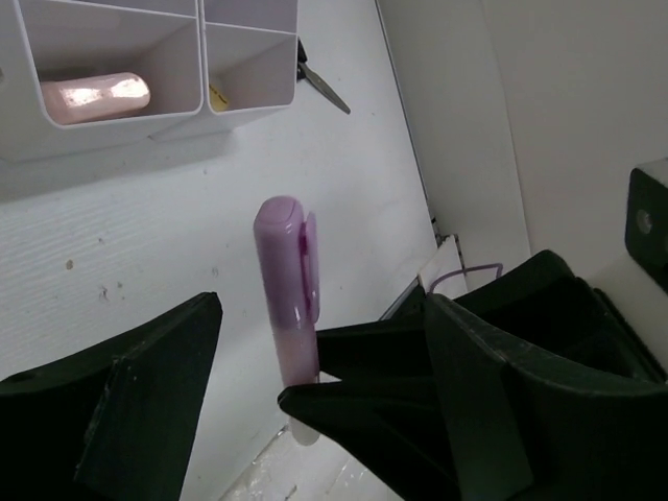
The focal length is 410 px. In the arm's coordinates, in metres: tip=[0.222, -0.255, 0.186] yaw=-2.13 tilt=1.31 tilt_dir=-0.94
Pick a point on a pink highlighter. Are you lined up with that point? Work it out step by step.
Pink highlighter: pixel (286, 282)
Going straight down, the gripper lands at: (96, 322)
Error right in the image ≈ -0.022 m (as if seen from straight overhead; perspective puts the point's pixel right of the landing spot)
Error up in the image ≈ 0.004 m
Image right, in the arm's axes = (cos(yaw), sin(yaw)) = (cos(-2.13), sin(-2.13)) = (-0.531, -0.848)
Image up, in the arm's axes = (-sin(yaw), cos(yaw)) = (0.848, -0.531)
Move = error right · image right + error up · image up = -0.022 · (-0.531, -0.848) + 0.004 · (0.848, -0.531) = (0.015, 0.017) m
Goal = tip + move = (0.222, -0.255) + (0.015, 0.017) = (0.237, -0.238) m
Length of the move = √(0.015² + 0.017²) = 0.023 m
Lined up (within 0.02 m)? 0.023 ≥ 0.02, so no
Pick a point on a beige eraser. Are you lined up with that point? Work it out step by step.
Beige eraser: pixel (94, 96)
Going straight down, the gripper lands at: (96, 322)
Error right in the image ≈ -0.035 m
Error up in the image ≈ 0.122 m
Image right, in the arm's axes = (cos(yaw), sin(yaw)) = (cos(-2.13), sin(-2.13)) = (-0.531, -0.848)
Image up, in the arm's axes = (-sin(yaw), cos(yaw)) = (0.848, -0.531)
Move = error right · image right + error up · image up = -0.035 · (-0.531, -0.848) + 0.122 · (0.848, -0.531) = (0.122, -0.035) m
Goal = tip + move = (0.222, -0.255) + (0.122, -0.035) = (0.344, -0.290) m
Length of the move = √(0.122² + (-0.035)²) = 0.127 m
Lined up (within 0.02 m)? 0.127 ≥ 0.02, so no
